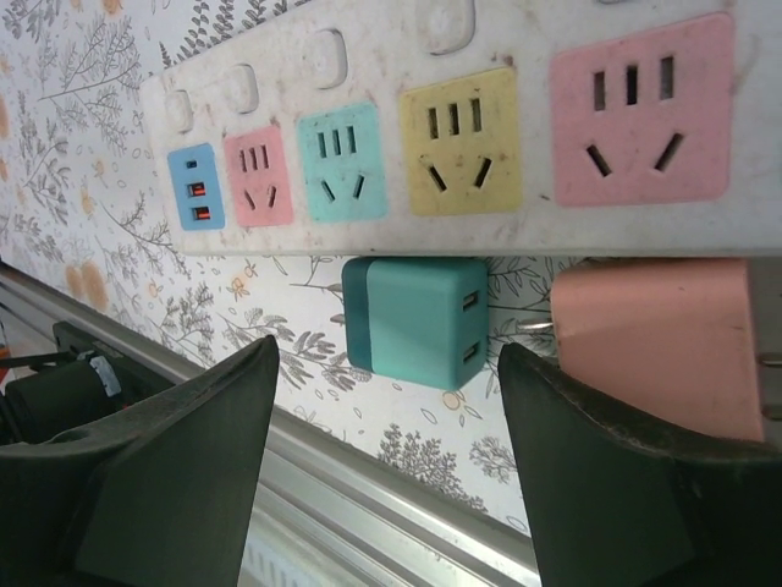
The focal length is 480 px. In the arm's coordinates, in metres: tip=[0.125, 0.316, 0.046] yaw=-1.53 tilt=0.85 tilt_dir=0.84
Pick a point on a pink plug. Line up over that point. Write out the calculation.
Pink plug: at (655, 350)
Spot straight below the gripper: (405, 344)
Gap right in the image ≈ 0.071 m
Gap up in the image ≈ 0.018 m
Image right, in the arm's axes = (cos(yaw), sin(yaw)) = (cos(-1.53), sin(-1.53)) = (0.041, -0.999)
Image up, in the arm's axes = (-sin(yaw), cos(yaw)) = (0.999, 0.041)
Move = gap right × image right + gap up × image up = 0.071 × (0.041, -0.999) + 0.018 × (0.999, 0.041) = (0.021, -0.070) m
New position = tip + move = (0.125, 0.316) + (0.021, -0.070) = (0.146, 0.246) m
Length of the move = √(0.021² + (-0.070)²) = 0.073 m
Lined up before moving (within 0.02 m)? 0.073 ≥ 0.02, so no
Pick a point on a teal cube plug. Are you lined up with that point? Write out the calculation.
Teal cube plug: at (414, 321)
Spot straight below the gripper: (405, 344)
Gap right in the image ≈ 0.003 m
Gap up in the image ≈ 0.009 m
Image right, in the arm's axes = (cos(yaw), sin(yaw)) = (cos(-1.53), sin(-1.53)) = (0.041, -0.999)
Image up, in the arm's axes = (-sin(yaw), cos(yaw)) = (0.999, 0.041)
Move = gap right × image right + gap up × image up = 0.003 × (0.041, -0.999) + 0.009 × (0.999, 0.041) = (0.009, -0.003) m
New position = tip + move = (0.125, 0.316) + (0.009, -0.003) = (0.134, 0.313) m
Length of the move = √(0.009² + (-0.003)²) = 0.009 m
Lined up (within 0.02 m)? 0.009 < 0.02, so yes
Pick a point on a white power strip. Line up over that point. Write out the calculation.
White power strip: at (489, 158)
Spot straight below the gripper: (405, 344)
Gap right in the image ≈ 0.027 m
Gap up in the image ≈ 0.059 m
Image right, in the arm's axes = (cos(yaw), sin(yaw)) = (cos(-1.53), sin(-1.53)) = (0.041, -0.999)
Image up, in the arm's axes = (-sin(yaw), cos(yaw)) = (0.999, 0.041)
Move = gap right × image right + gap up × image up = 0.027 × (0.041, -0.999) + 0.059 × (0.999, 0.041) = (0.060, -0.025) m
New position = tip + move = (0.125, 0.316) + (0.060, -0.025) = (0.185, 0.291) m
Length of the move = √(0.060² + (-0.025)²) = 0.065 m
Lined up before moving (within 0.02 m)? 0.065 ≥ 0.02, so no
